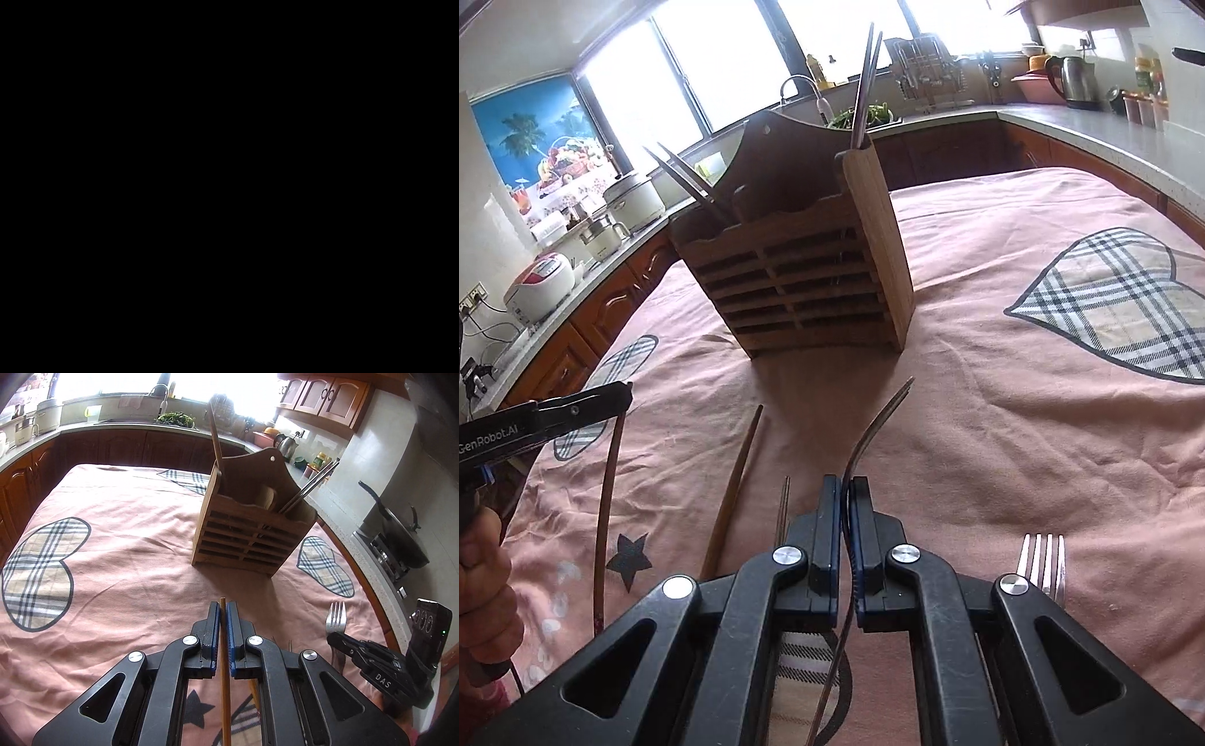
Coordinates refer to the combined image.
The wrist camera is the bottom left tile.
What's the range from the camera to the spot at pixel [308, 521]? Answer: 8.7 in
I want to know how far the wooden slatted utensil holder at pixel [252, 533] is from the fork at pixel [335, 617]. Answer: 6.0 in
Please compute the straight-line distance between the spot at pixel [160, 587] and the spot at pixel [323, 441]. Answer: 62.1 in
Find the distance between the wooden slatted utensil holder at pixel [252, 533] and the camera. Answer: 8.9 in
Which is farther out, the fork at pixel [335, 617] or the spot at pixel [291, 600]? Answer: the spot at pixel [291, 600]
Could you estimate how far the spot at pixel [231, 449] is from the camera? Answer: 43.8 in
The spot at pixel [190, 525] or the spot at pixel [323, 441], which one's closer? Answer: the spot at pixel [190, 525]
